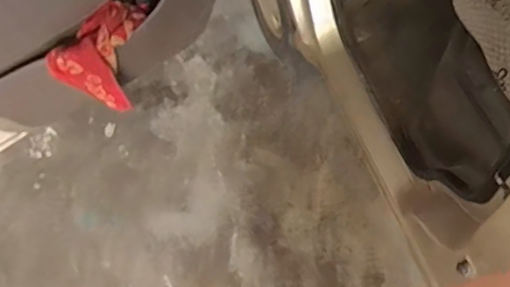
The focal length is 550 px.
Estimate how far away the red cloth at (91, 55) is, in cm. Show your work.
Edge pixels: (128, 2), (109, 108)
True size ~ 22.3 cm
Apparent size = sqrt((128 - 109)**2 + (108 - 2)**2) = 108 px
Depth = focal length * true size / apparent size = 550 * 22.3 / 108 = 113.6 cm
